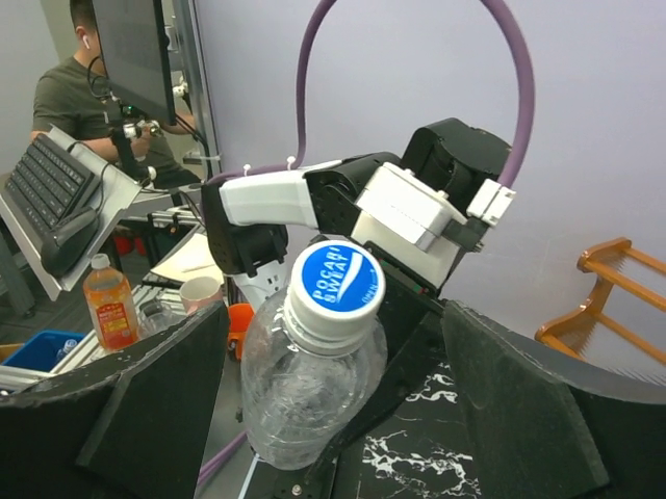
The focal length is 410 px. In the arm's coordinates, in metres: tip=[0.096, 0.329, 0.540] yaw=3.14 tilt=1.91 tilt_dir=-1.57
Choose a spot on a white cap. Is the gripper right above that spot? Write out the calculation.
White cap: pixel (336, 290)
Where the gripper would land: (329, 418)
Gap right in the image ≈ 0.001 m
Gap up in the image ≈ -0.019 m, after correcting for the viewing angle (in raw pixels, the point is above the landing spot)
Image right, in the arm's axes = (cos(yaw), sin(yaw)) = (cos(3.14), sin(3.14)) = (-1.000, 0.002)
Image up, in the arm's axes = (-sin(yaw), cos(yaw)) = (-0.002, -1.000)
Move = gap right × image right + gap up × image up = 0.001 × (-1.000, 0.002) + (-0.019) × (-0.002, -1.000) = (-0.001, 0.019) m
Target = tip + move = (0.096, 0.329) + (-0.001, 0.019) = (0.095, 0.348) m
Length of the move = √((-0.001)² + 0.019²) = 0.019 m
Lined up (within 0.02 m)? 0.019 < 0.02, so yes
